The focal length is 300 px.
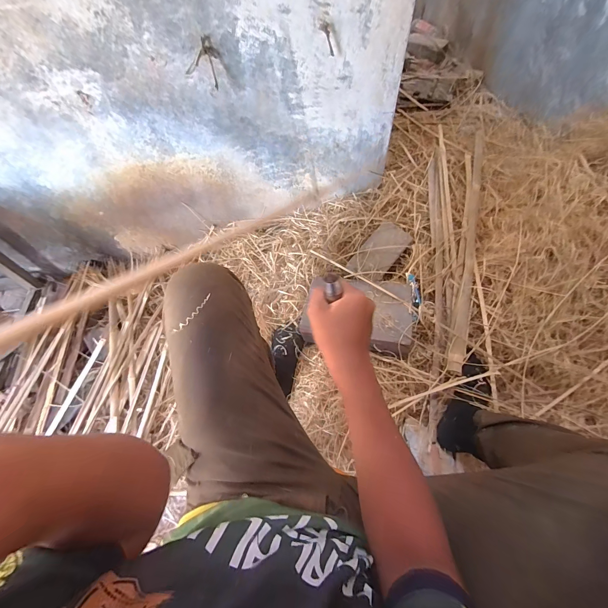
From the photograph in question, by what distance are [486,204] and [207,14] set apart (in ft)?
2.735

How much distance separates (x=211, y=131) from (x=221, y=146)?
0.149 feet

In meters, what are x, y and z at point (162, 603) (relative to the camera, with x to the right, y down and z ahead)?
(-0.096, 0.203, 0.200)

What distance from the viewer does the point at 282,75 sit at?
651mm

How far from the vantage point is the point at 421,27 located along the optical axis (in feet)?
4.751

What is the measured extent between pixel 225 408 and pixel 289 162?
713 mm

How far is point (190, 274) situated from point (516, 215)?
0.838 meters

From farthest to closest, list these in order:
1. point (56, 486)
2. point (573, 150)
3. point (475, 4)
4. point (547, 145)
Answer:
point (475, 4) → point (547, 145) → point (573, 150) → point (56, 486)

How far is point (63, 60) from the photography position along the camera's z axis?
565mm

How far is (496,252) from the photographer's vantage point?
0.767m

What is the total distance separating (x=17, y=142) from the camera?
67.0cm

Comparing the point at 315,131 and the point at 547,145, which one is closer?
the point at 315,131

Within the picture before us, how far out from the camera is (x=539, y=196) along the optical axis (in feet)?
2.648

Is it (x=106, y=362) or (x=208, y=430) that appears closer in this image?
(x=208, y=430)

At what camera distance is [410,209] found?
36.42 inches

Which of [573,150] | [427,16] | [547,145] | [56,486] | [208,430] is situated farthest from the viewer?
[427,16]

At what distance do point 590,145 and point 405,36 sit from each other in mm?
595

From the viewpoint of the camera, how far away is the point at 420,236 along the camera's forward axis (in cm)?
89.5

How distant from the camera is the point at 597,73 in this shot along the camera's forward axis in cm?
85.8

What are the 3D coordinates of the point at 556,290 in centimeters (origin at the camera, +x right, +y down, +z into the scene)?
(57.7, -3.1, 67.5)

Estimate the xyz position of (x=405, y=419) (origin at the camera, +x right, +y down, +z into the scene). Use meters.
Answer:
(0.250, 0.285, 0.727)

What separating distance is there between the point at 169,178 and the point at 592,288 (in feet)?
3.585
